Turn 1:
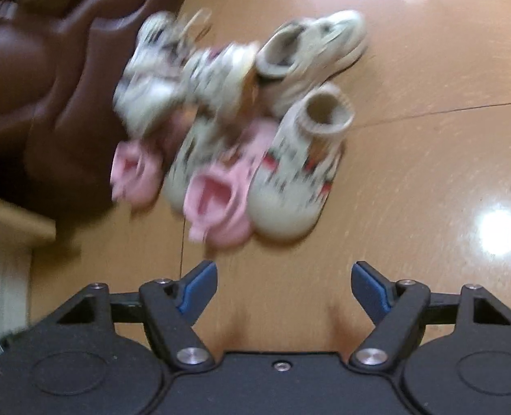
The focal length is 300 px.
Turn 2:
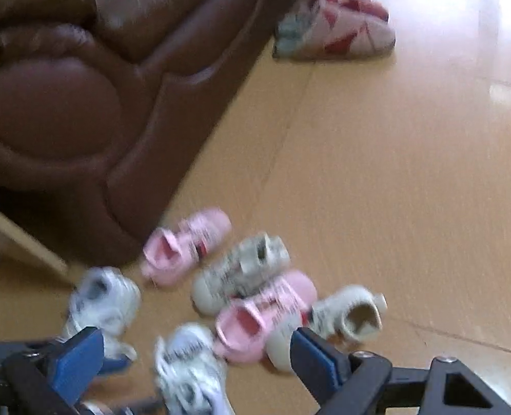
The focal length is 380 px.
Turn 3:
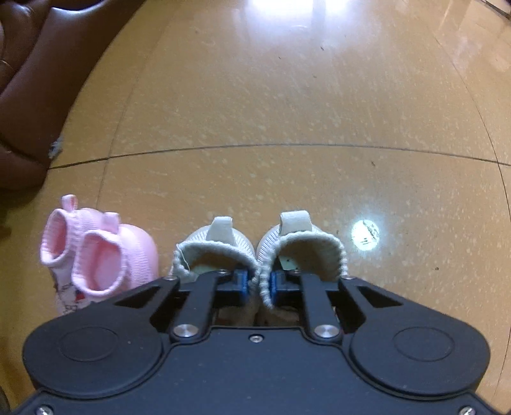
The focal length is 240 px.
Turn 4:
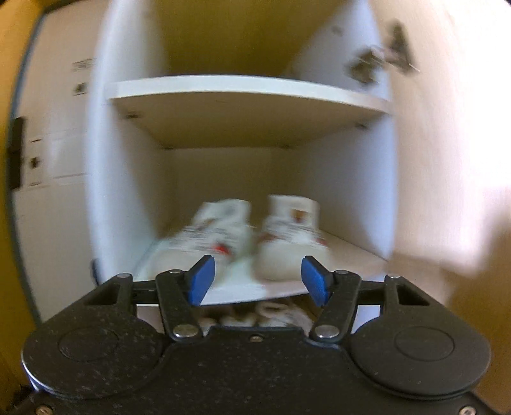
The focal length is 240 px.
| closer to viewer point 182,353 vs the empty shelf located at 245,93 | point 182,353 |
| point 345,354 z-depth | 4.8 centimetres |
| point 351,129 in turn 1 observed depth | 30.4 centimetres |
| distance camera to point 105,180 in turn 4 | 15.2 centimetres |
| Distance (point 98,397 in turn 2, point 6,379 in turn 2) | 46.3 centimetres |
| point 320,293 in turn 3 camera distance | 7.7 centimetres |
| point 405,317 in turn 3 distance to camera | 5.5 centimetres |
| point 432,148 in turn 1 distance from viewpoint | 23.8 centimetres |
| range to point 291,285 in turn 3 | 8.9 centimetres |
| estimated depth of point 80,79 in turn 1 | 38.8 centimetres |
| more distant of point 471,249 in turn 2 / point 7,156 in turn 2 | point 471,249 in turn 2 |
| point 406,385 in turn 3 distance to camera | 3.4 centimetres |
